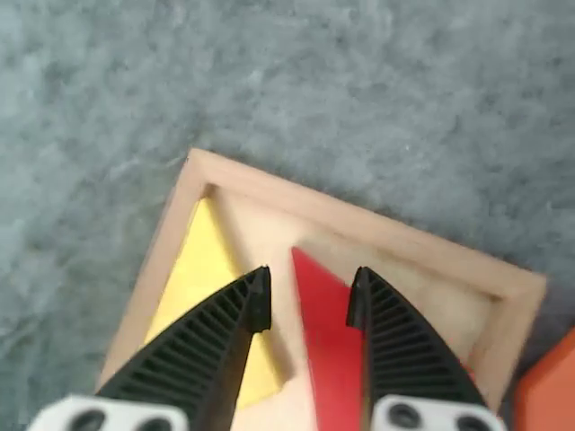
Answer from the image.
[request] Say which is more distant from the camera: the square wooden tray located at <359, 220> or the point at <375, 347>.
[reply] Between the square wooden tray located at <359, 220> and the point at <375, 347>, the one lying at greater depth is the square wooden tray located at <359, 220>.
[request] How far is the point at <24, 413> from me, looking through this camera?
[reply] The distance from the camera to the point at <24, 413> is 15.3 centimetres.
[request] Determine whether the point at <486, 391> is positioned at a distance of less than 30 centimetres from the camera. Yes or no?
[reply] yes
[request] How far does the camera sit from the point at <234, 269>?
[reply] In this image, the depth of the point at <234, 269> is roughly 13.7 centimetres.
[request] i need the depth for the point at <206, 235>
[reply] The point at <206, 235> appears at a camera distance of 13.8 centimetres.
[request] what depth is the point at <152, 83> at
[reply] The distance from the camera to the point at <152, 83> comes out to 15.2 centimetres.
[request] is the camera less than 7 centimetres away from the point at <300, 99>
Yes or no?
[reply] no
